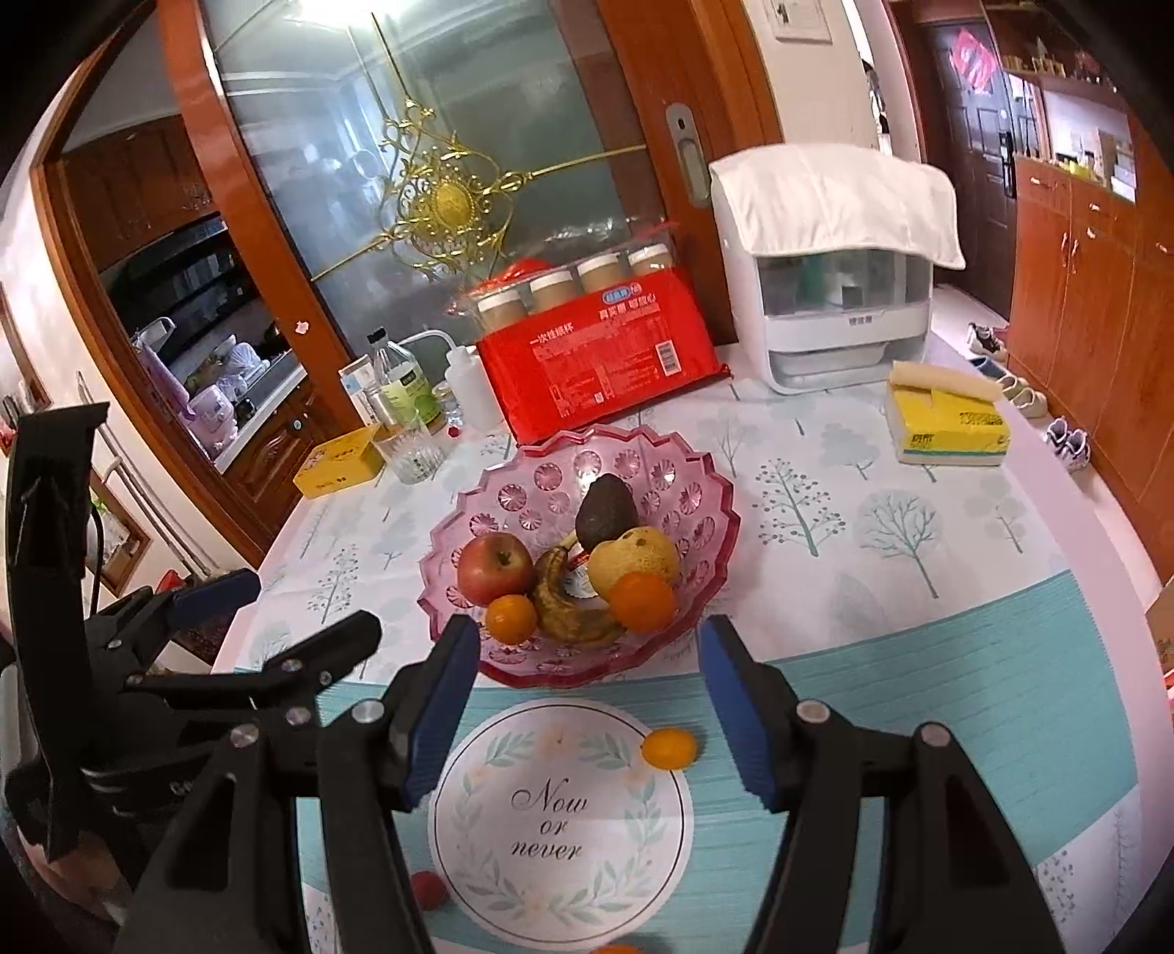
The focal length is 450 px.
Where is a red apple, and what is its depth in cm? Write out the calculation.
Position in the image: (496, 569)
Opposite edges: (456, 579), (530, 554)
Size in the image = √((530 − 456)² + (579 − 554)²) = 78 px
Physical size ≈ 6.6 cm
Depth = focal length × physical size / size in the image = 450 × 6.6 / 78 = 38.1 cm
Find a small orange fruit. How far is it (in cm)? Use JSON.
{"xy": [668, 749], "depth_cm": 25.9}
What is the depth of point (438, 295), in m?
0.666
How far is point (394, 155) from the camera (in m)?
0.483
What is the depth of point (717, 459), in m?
0.473
